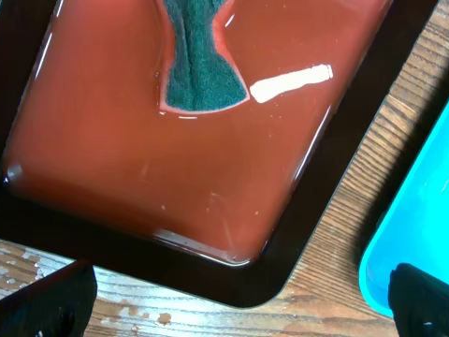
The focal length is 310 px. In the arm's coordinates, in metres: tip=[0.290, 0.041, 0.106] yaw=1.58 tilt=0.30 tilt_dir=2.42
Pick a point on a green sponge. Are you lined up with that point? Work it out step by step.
Green sponge: pixel (206, 88)
Going straight down, the gripper lands at: (207, 180)
Gap right in the image ≈ -0.002 m
Gap up in the image ≈ 0.059 m
Image right, in the arm's axes = (cos(yaw), sin(yaw)) = (cos(1.58), sin(1.58)) = (-0.009, 1.000)
Image up, in the arm's axes = (-sin(yaw), cos(yaw)) = (-1.000, -0.009)
Move = gap right · image right + gap up · image up = -0.002 · (-0.009, 1.000) + 0.059 · (-1.000, -0.009) = (-0.059, -0.003) m
Goal = tip + move = (0.290, 0.041) + (-0.059, -0.003) = (0.231, 0.038) m
Distance to move = √((-0.059)² + (-0.003)²) = 0.059 m
Lined up (within 0.02 m)? 0.059 ≥ 0.02, so no
